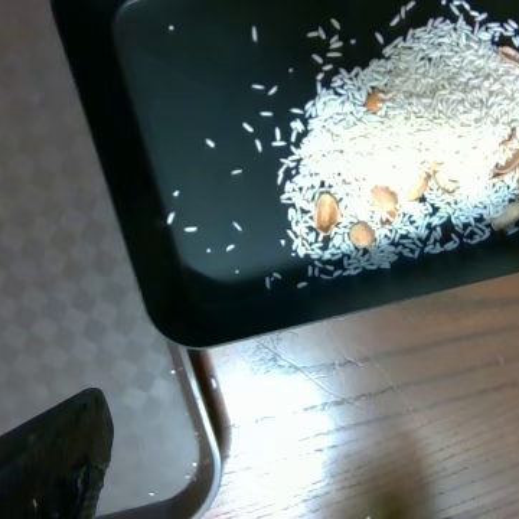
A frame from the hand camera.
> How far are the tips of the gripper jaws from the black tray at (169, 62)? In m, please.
0.213 meters
